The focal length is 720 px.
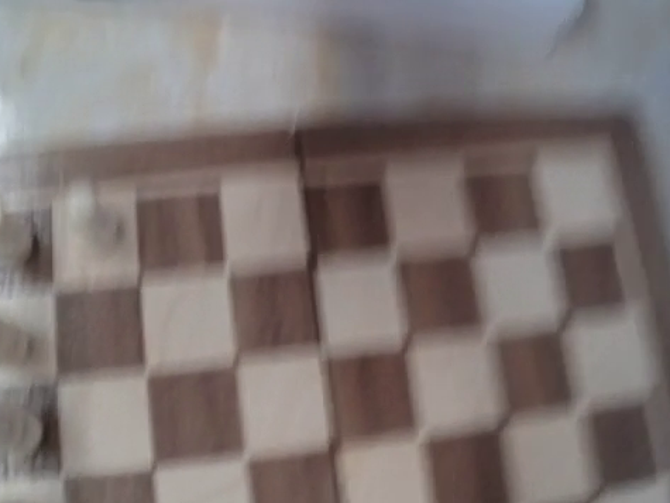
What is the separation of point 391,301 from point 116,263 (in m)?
0.095

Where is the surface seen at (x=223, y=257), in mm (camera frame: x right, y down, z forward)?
(-38, 2, 244)

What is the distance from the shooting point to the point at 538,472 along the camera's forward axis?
0.239 metres

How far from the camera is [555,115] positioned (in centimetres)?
27.8

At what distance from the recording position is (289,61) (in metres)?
0.298

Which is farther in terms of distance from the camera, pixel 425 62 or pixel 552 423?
pixel 425 62

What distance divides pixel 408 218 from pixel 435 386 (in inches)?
2.37

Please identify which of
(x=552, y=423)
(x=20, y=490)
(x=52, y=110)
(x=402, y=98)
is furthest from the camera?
(x=402, y=98)

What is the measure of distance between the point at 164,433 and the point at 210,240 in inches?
2.62

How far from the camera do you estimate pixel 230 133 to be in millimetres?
257

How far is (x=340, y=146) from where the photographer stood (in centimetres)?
26.1

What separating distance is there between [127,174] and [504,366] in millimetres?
149

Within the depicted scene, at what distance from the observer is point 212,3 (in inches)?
11.42

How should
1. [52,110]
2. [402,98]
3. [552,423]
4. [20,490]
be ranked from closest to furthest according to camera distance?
[20,490] < [552,423] < [52,110] < [402,98]

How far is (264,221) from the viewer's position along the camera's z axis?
0.820 feet

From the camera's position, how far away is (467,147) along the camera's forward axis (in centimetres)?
26.9

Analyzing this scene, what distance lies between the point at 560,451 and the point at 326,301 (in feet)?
0.319

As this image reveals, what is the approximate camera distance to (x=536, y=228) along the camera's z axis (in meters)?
0.264

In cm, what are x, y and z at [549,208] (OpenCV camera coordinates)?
(8.1, -1.6, 26.7)

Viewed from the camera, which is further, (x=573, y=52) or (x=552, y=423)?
(x=573, y=52)

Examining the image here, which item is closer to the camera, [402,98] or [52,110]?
[52,110]

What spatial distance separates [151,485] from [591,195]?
192 millimetres

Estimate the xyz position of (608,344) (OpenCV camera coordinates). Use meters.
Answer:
(0.101, 0.034, 0.255)
